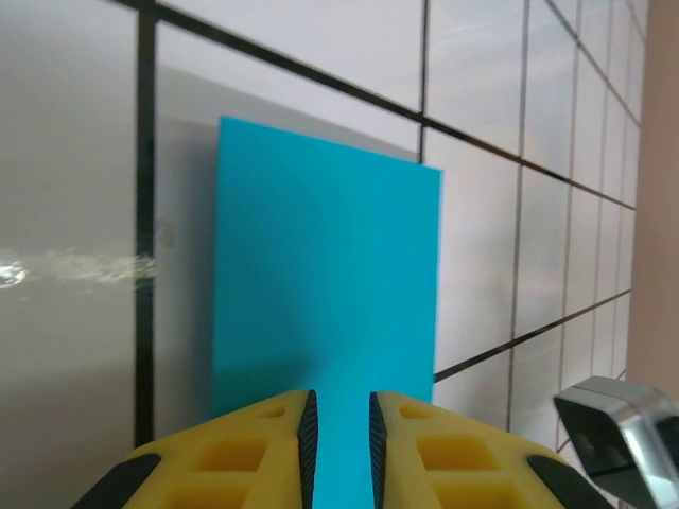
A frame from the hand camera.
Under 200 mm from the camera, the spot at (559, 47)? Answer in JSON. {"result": false}
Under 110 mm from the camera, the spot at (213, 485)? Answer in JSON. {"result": true}
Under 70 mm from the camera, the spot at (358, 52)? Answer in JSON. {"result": false}
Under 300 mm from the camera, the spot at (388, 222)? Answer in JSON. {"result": true}
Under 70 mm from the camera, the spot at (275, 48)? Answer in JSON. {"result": false}
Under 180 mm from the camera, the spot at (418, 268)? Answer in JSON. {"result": true}
